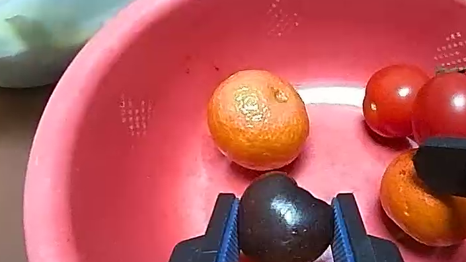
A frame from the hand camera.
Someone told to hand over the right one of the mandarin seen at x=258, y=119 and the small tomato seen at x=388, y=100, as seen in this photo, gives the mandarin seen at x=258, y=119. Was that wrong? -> yes
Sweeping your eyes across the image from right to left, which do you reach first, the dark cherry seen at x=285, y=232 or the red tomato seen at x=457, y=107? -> the red tomato
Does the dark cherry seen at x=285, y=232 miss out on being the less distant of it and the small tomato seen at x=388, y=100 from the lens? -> no
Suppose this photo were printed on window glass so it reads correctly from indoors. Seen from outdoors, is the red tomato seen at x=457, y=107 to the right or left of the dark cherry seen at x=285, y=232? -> left
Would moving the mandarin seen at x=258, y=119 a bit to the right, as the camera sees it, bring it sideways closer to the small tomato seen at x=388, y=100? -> yes
